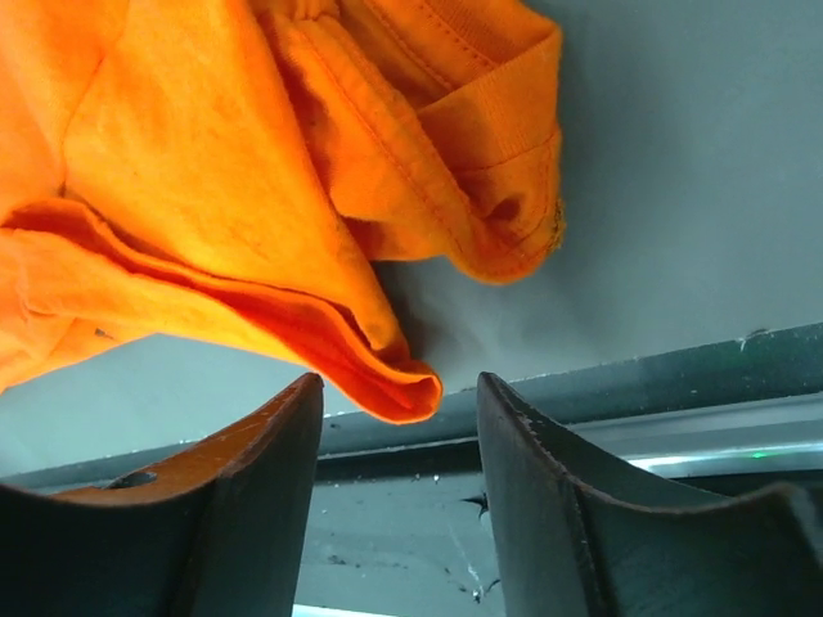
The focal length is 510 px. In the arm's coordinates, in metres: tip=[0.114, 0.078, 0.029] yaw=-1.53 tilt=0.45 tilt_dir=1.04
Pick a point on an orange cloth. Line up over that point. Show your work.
Orange cloth: at (212, 160)
Spot straight below the gripper: (428, 331)
Offset right in the picture ≈ -0.048 m
Offset up in the picture ≈ 0.061 m
Picture right, in the arm's axes = (cos(yaw), sin(yaw)) = (cos(-1.53), sin(-1.53)) = (0.041, -0.999)
Picture up, in the arm's axes = (-sin(yaw), cos(yaw)) = (0.999, 0.041)
Move = offset right · picture right + offset up · picture up = -0.048 · (0.041, -0.999) + 0.061 · (0.999, 0.041) = (0.059, 0.050) m
Target = tip + move = (0.114, 0.078) + (0.059, 0.050) = (0.173, 0.128) m
Length of the move = √(0.059² + 0.050²) = 0.077 m
Lined up to begin with (within 0.02 m)? 0.077 ≥ 0.02, so no
